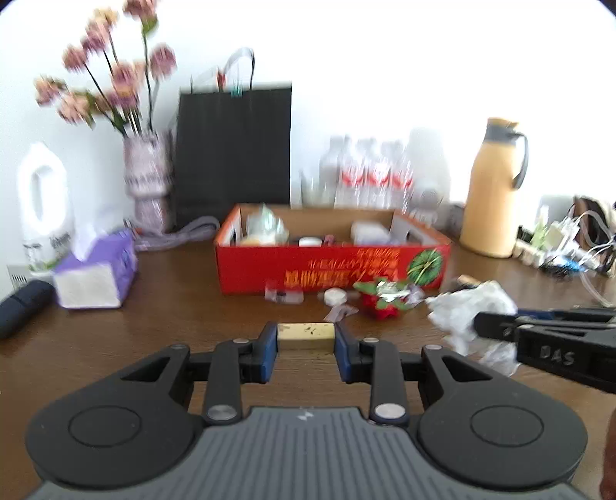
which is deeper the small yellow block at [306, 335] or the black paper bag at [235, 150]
the black paper bag
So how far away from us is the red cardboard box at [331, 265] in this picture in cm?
about 37.1 cm
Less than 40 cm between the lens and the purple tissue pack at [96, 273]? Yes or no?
yes
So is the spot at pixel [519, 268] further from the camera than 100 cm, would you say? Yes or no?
no
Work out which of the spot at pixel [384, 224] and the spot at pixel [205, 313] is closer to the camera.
the spot at pixel [205, 313]
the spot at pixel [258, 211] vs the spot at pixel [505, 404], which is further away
the spot at pixel [258, 211]
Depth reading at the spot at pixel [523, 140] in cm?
about 42.4 cm
